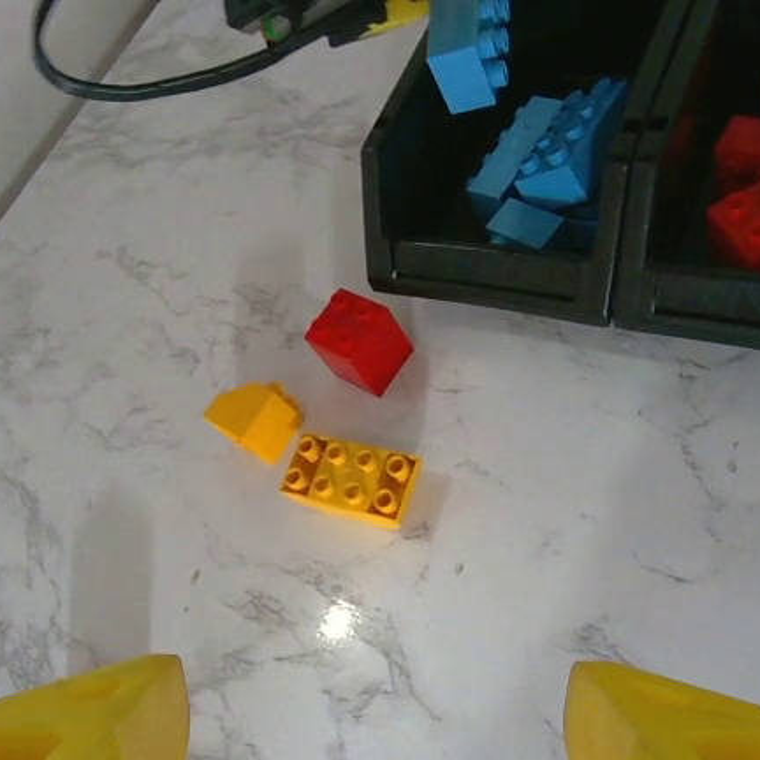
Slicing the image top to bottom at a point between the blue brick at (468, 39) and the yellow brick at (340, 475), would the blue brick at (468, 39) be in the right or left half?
right

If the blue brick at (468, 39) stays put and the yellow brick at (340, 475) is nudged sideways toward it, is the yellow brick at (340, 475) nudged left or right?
right

